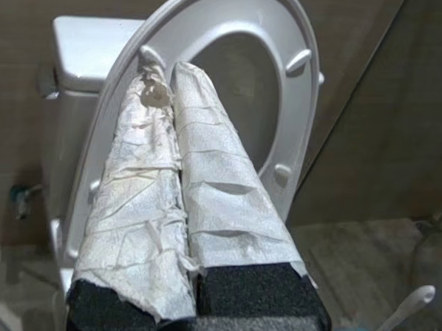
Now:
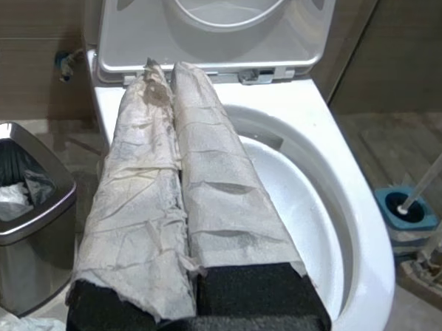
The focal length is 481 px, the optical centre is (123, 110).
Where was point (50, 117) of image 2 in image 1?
[2, 242]
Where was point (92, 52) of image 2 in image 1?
[56, 222]
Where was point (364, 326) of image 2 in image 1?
out of view
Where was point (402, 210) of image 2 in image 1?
out of view
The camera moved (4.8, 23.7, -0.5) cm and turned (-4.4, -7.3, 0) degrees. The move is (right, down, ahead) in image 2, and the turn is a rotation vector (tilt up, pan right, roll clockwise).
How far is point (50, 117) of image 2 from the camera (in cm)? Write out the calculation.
Same point in image 1: (2, 242)
Lens distortion: small
With the camera's turn undone = (2, 242) rotated by (4.4, 7.3, 0) degrees = (67, 200)
Disparity in y = 200 − 117 = 83 px
Pixels from centre = 200 − 110 = 90 px
Depth = (focal length × move down − pixels from centre × move ahead) ÷ disparity = (481 × 23.7 − 90 × (-0.5)) ÷ 83 = (11399.7 − (-45)) ÷ 83 = 11444.7 ÷ 83 = 137.9 cm
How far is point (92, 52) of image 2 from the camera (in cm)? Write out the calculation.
Same point in image 1: (56, 222)
Lens distortion: small
With the camera's turn undone = (56, 222) rotated by (4.4, 7.3, 0) degrees = (118, 183)
Disparity in y = 183 − 52 = 131 px
Pixels from centre = 183 − 110 = 73 px
Depth = (focal length × move down − pixels from centre × move ahead) ÷ disparity = (481 × 23.7 − 73 × (-0.5)) ÷ 131 = (11399.7 − (-36.5)) ÷ 131 = 11436.2 ÷ 131 = 87.3 cm
